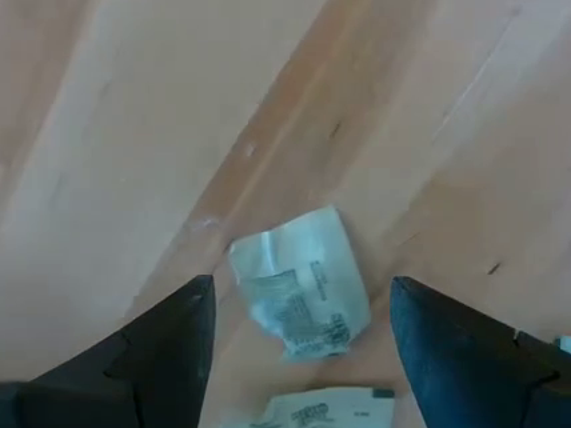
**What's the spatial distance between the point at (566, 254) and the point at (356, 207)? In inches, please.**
2.3 inches

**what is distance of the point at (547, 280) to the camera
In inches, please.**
4.9 inches

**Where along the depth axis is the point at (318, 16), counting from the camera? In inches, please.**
3.8 inches

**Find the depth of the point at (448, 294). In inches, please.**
4.9 inches

